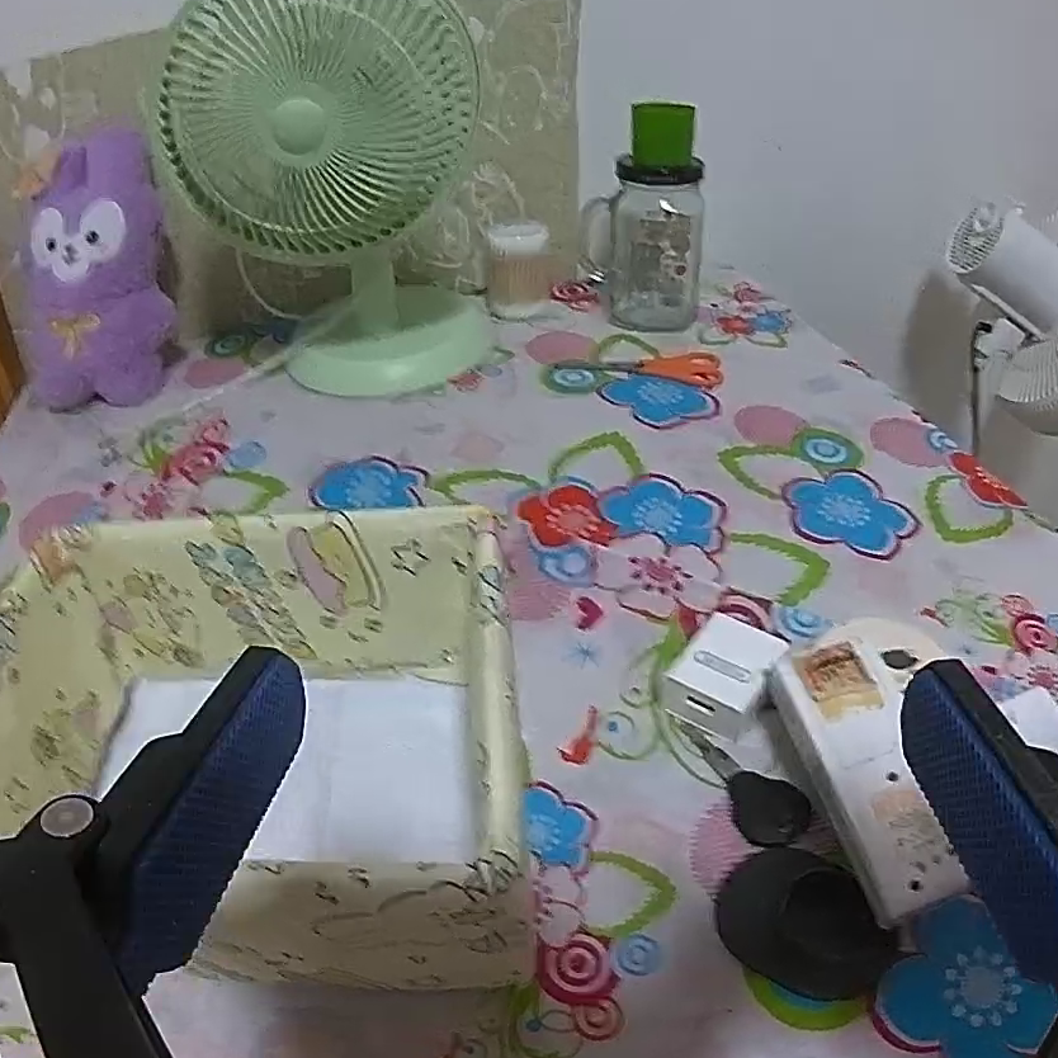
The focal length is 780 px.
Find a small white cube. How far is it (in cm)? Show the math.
Position in the image: (718, 676)
Endpoints: (681, 654), (764, 697)
Apparent size = √((764 - 681)² + (697 - 654)²) = 93 px
Real size ≈ 4.0 cm
Depth = focal length × real size / apparent size = 780 × 4.0 / 93 = 33.5 cm
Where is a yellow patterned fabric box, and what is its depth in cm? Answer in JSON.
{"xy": [401, 591], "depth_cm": 30.0}
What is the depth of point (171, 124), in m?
0.414
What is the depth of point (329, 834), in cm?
26.2
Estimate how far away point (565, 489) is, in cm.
46.7
